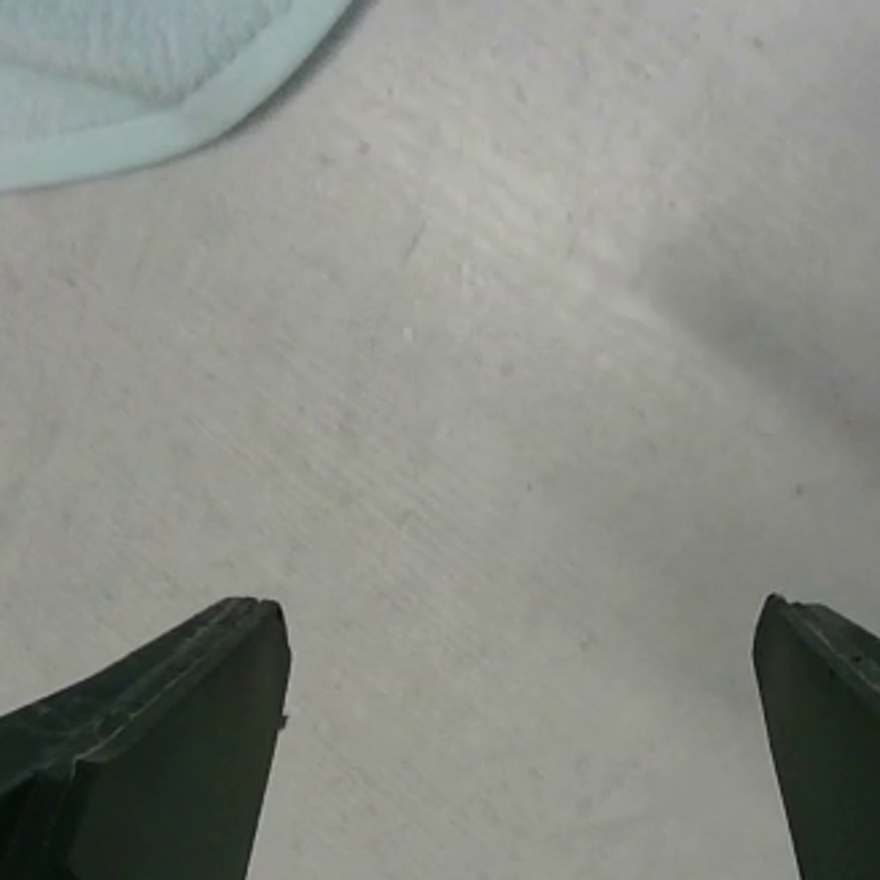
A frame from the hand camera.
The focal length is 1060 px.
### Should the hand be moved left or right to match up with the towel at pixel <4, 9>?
Left

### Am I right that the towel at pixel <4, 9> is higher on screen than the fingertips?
Yes

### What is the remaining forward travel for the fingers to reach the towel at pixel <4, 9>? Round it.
7 inches

